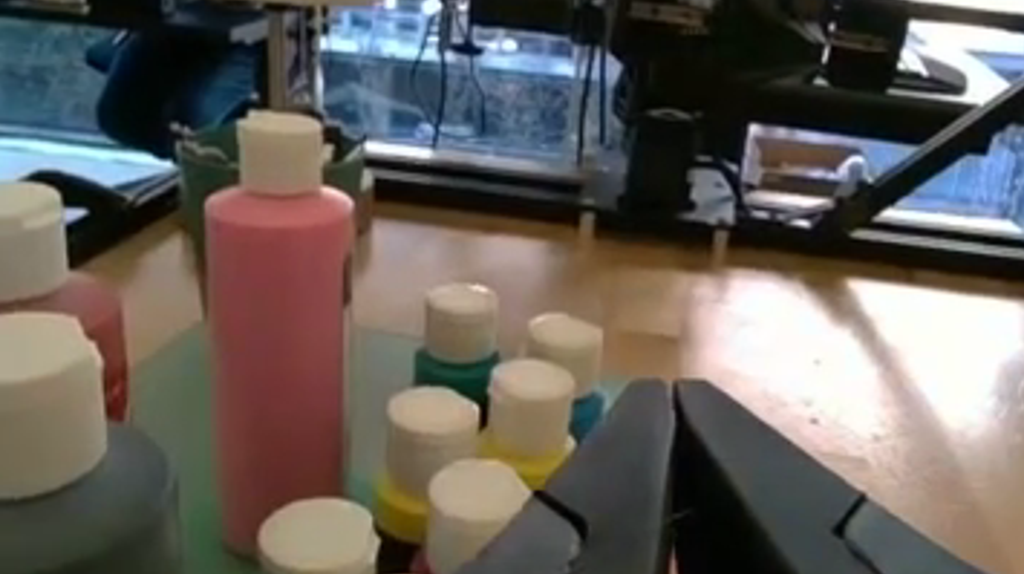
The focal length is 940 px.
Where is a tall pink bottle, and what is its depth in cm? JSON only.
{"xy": [275, 220], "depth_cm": 30.5}
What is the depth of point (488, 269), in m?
0.654
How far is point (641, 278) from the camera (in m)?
0.666
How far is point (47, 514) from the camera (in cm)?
15.4
